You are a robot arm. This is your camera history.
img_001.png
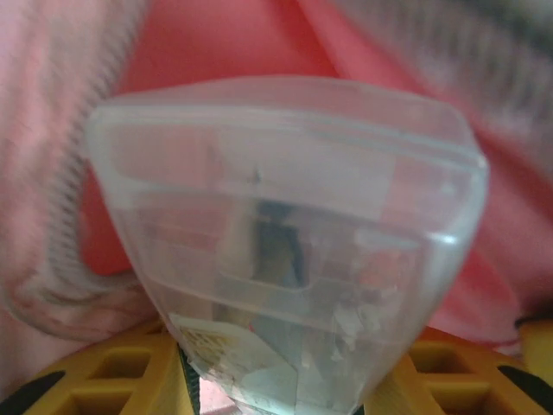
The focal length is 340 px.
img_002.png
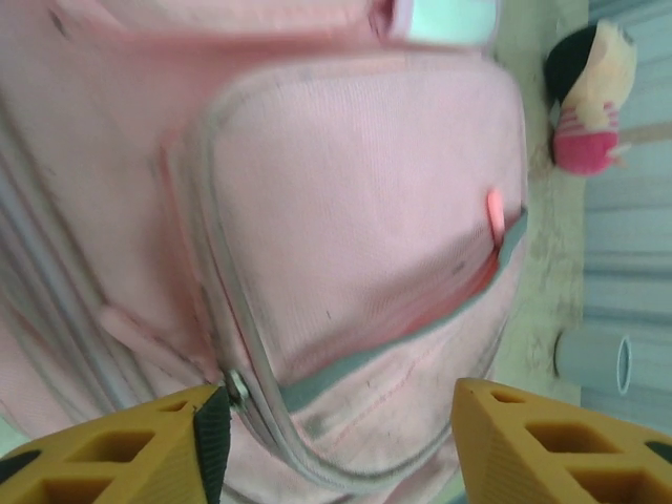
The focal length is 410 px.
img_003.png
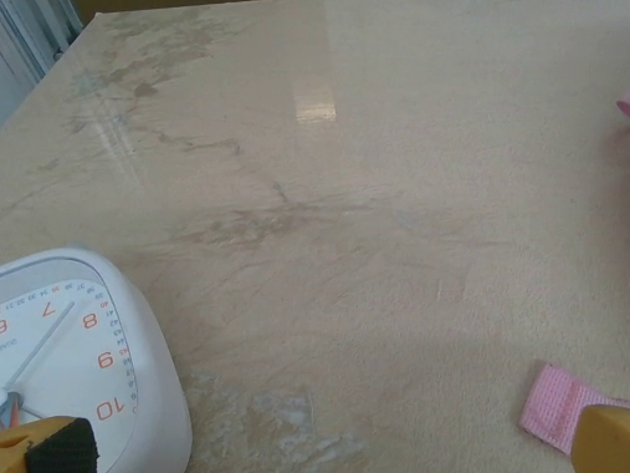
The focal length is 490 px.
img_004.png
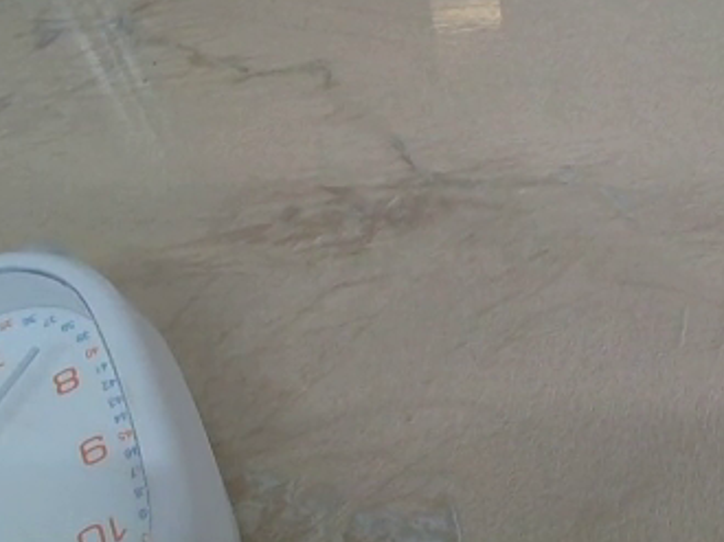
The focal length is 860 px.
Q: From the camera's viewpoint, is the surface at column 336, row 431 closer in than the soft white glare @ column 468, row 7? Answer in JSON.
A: {"estimate": true}
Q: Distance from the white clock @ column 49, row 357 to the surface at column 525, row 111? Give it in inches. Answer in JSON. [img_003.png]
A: {"estimate_in": 10.0}
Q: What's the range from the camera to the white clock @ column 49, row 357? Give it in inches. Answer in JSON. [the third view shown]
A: {"estimate_in": 5.9}
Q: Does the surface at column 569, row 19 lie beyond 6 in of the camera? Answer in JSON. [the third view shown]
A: {"estimate": true}
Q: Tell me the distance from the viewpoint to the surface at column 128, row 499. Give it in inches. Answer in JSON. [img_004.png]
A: {"estimate_in": 5.8}
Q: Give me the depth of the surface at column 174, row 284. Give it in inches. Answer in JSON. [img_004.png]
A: {"estimate_in": 9.1}
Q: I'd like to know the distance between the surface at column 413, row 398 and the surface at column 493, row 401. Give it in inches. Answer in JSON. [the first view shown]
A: {"estimate_in": 0.5}
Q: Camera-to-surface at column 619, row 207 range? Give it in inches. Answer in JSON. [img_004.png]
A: {"estimate_in": 8.5}
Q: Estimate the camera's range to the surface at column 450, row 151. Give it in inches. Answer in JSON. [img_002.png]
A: {"estimate_in": 7.5}
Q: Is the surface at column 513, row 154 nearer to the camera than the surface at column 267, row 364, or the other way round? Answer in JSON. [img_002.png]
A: {"estimate": "surface at column 267, row 364"}
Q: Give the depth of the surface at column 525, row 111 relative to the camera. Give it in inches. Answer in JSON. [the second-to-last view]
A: {"estimate_in": 10.5}
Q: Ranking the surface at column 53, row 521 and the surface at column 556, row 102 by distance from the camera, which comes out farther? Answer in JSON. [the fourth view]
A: {"estimate": "surface at column 556, row 102"}
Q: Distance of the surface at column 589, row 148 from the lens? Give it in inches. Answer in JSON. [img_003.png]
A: {"estimate_in": 9.4}
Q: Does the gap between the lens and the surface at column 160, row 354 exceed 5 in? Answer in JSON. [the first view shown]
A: {"estimate": false}
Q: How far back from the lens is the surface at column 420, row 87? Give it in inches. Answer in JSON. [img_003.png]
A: {"estimate_in": 11.6}
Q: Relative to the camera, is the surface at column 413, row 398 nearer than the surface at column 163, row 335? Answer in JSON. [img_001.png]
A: {"estimate": true}
